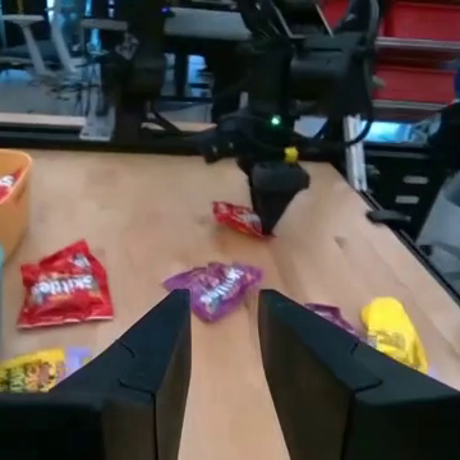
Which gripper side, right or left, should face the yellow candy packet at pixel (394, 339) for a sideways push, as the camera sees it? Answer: right
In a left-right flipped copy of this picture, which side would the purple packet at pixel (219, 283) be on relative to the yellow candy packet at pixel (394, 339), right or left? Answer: right
